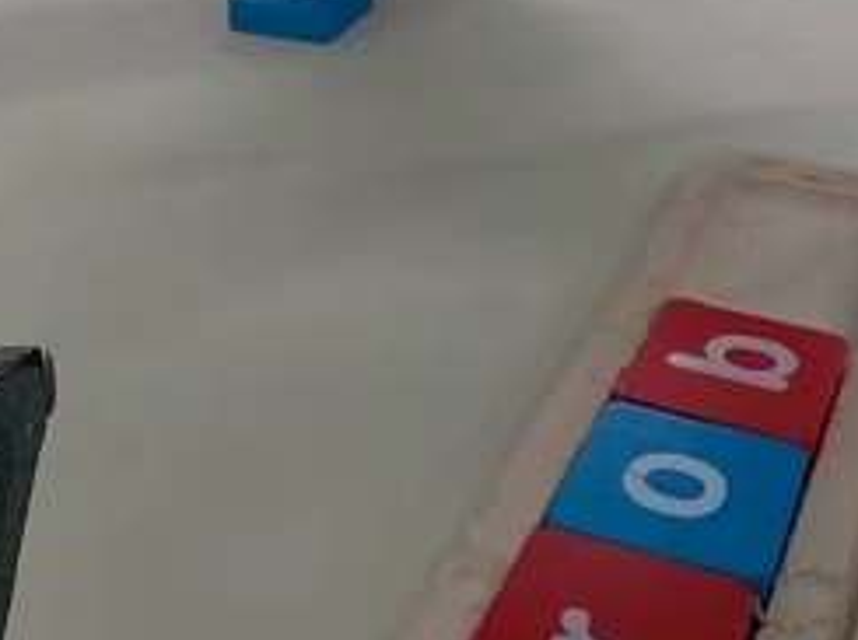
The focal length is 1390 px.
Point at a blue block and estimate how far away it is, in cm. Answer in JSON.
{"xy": [698, 494], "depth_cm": 19.7}
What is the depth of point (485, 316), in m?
0.257
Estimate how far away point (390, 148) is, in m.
0.316
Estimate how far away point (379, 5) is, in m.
0.389
